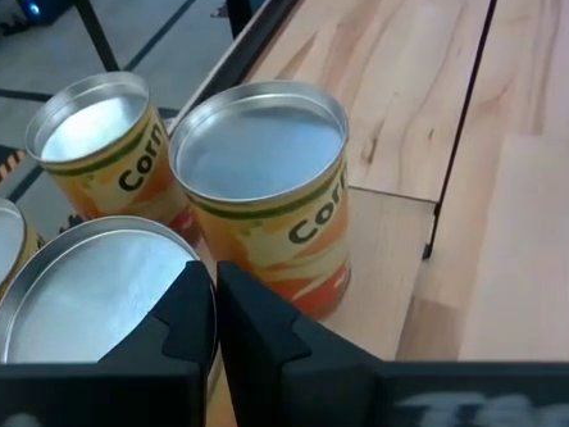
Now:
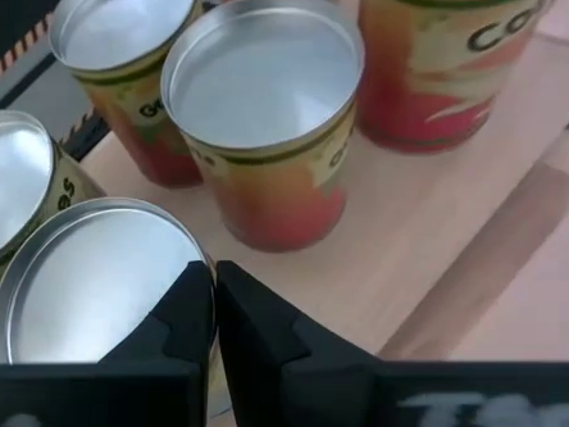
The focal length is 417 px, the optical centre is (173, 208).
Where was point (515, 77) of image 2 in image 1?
[362, 230]
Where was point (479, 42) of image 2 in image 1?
[300, 235]
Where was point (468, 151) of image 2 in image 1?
[346, 313]
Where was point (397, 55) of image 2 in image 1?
[237, 254]
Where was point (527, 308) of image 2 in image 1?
out of view
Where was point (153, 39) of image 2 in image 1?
out of view
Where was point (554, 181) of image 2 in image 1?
[436, 314]
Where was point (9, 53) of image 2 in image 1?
out of view
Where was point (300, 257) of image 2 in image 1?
out of view
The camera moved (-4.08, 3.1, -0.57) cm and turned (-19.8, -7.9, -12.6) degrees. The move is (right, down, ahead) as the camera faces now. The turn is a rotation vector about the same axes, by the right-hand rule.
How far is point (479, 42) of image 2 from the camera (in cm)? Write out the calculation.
Same point in image 1: (300, 235)
Lens distortion: small
Corrected for the turn = (300, 235) rotated by (19.8, 7.9, 12.6) degrees = (377, 123)
Disparity in x = 377 - 479 = -102 px
Pixels from centre = 377 - 173 = 204 px
Depth = (focal length · move right - pixels from centre · move ahead) / disparity = (417 · (-4.08) - 204 · (-0.57)) / (-102) = (-1701.36 - (-116.28)) / (-102) = -1585.08 / (-102) = 15.5 cm
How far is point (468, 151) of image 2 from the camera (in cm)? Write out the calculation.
Same point in image 1: (346, 313)
Lens distortion: small
Corrected for the turn = (346, 313) rotated by (19.8, 7.9, 12.6) degrees = (396, 212)
Disparity in x = 396 - 468 = -72 px
Pixels from centre = 396 - 173 = 223 px
Depth = (focal length · move right - pixels from centre · move ahead) / disparity = (417 · (-4.08) - 223 · (-0.57)) / (-72) = (-1701.36 - (-127.11)) / (-72) = -1574.25 / (-72) = 21.9 cm
